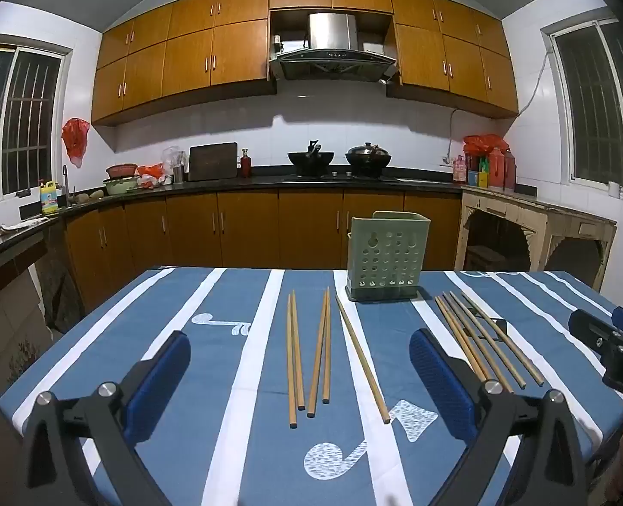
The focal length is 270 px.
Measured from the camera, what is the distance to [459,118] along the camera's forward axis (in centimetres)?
184.8

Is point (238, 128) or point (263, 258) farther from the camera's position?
point (238, 128)

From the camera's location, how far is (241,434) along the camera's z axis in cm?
19.1

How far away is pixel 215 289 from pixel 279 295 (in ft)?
0.414

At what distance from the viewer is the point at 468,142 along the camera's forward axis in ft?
6.064

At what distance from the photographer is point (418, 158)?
1970mm

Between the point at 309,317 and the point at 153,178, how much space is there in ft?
7.012

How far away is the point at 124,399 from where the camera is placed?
5.9 centimetres

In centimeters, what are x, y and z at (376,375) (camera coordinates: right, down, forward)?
(7.5, 13.9, 27.3)

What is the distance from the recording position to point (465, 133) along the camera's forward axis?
1883mm

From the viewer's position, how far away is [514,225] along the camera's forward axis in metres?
1.441

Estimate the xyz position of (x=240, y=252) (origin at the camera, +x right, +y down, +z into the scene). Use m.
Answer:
(-0.452, -0.004, 1.639)

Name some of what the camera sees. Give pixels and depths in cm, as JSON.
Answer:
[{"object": "steel range hood", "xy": [332, 52], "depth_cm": 134.0}, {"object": "dark countertop", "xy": [259, 181], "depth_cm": 161.7}]

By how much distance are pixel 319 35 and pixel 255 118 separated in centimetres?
85.6

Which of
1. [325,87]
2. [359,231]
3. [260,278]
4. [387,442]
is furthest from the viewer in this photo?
[325,87]

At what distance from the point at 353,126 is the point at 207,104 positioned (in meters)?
1.233

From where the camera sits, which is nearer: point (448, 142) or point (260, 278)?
point (260, 278)

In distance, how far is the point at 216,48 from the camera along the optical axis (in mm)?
1379
